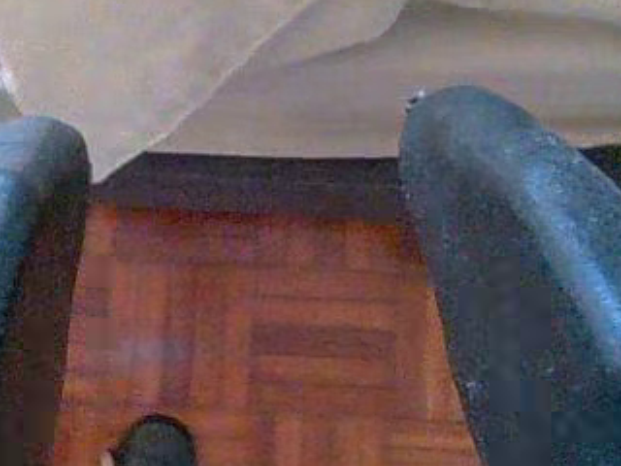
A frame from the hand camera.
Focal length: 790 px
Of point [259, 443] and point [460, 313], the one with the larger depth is point [259, 443].
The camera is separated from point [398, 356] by 709 millimetres.
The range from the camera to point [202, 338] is 683 millimetres.
